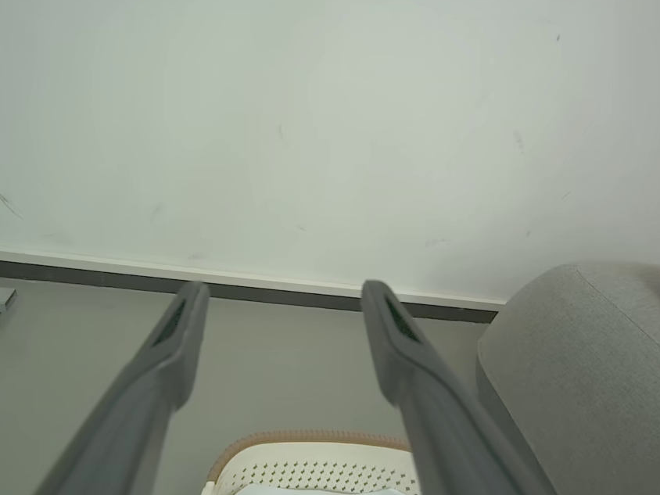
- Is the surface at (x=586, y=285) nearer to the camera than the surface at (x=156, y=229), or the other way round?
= surface at (x=586, y=285)
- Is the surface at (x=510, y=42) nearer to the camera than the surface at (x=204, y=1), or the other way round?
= surface at (x=204, y=1)
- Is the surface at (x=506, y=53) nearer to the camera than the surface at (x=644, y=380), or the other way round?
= surface at (x=644, y=380)
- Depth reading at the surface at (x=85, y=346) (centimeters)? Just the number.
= 58.3
